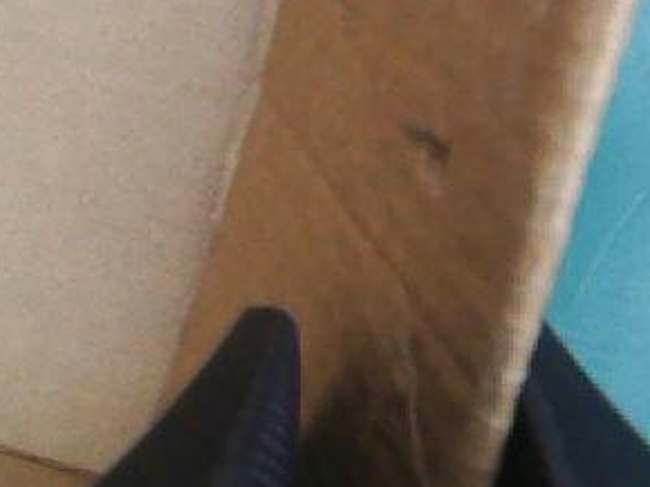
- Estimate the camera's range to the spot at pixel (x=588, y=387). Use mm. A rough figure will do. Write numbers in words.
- One hundred two millimetres.
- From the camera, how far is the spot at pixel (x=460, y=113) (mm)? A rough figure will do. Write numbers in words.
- One hundred three millimetres.
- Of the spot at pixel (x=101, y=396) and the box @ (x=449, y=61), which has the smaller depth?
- The box @ (x=449, y=61).
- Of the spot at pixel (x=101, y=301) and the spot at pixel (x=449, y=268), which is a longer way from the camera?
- The spot at pixel (x=101, y=301).
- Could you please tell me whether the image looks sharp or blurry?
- The image looks rather blurry, with soft edges and little fine detail.
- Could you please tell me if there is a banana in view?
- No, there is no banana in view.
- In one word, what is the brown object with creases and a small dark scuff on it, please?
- Box
